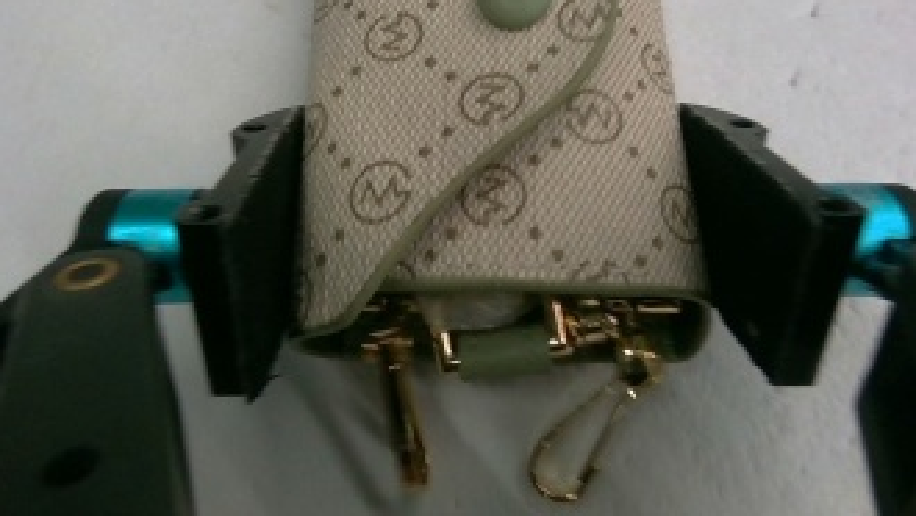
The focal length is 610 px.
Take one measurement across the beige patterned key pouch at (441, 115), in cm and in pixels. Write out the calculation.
Real size ≈ 5.2 cm
Edge pixels: (306, 115), (675, 115)
Apparent size = 675 - 306 = 369 px
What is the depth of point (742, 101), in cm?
11.6
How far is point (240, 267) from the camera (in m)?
0.066
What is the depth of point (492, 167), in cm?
8.0
